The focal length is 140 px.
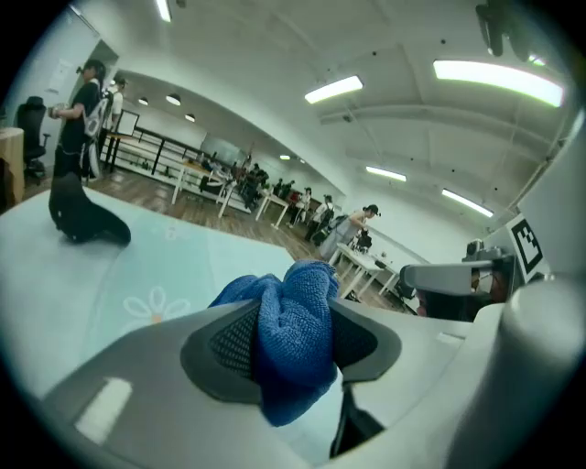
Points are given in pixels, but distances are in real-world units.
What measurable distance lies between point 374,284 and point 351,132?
456.7 centimetres

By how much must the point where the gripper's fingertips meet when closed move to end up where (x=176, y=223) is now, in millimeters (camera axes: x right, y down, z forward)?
(-483, -86, 359)

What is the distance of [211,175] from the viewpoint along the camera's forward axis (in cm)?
202.5

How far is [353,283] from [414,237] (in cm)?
328.8

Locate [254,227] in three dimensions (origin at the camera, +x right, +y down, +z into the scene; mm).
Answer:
(-853, -79, 3037)

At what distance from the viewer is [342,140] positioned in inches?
152.62

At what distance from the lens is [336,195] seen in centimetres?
549.5

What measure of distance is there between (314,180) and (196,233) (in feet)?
19.275

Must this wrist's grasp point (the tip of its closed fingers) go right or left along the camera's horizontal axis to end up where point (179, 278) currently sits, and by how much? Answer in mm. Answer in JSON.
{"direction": "left", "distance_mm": 296}

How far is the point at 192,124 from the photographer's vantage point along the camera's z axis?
4939mm

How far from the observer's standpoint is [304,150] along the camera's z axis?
375.9 centimetres

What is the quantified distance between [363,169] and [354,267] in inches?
143.21

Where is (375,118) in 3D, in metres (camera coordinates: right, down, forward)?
(1.741, -2.342, 2.129)

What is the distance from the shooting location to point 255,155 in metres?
5.353

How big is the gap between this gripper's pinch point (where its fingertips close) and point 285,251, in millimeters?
709

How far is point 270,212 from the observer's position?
5299 millimetres

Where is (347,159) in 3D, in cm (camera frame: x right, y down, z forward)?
(207.0, -266.8, 462.5)

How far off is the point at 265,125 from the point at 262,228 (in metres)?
2.593

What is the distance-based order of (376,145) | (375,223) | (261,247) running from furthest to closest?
(375,223) → (376,145) → (261,247)

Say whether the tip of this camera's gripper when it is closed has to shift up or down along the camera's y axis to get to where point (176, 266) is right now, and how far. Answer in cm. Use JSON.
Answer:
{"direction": "down", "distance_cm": 4.4}

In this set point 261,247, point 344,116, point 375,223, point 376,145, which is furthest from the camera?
point 375,223

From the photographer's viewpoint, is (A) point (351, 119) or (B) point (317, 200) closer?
(A) point (351, 119)

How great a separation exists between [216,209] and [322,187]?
437.9 cm

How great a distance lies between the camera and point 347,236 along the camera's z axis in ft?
7.313

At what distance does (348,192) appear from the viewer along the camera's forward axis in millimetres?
5450

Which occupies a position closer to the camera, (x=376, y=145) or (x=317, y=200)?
(x=376, y=145)

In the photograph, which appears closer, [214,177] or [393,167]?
[214,177]
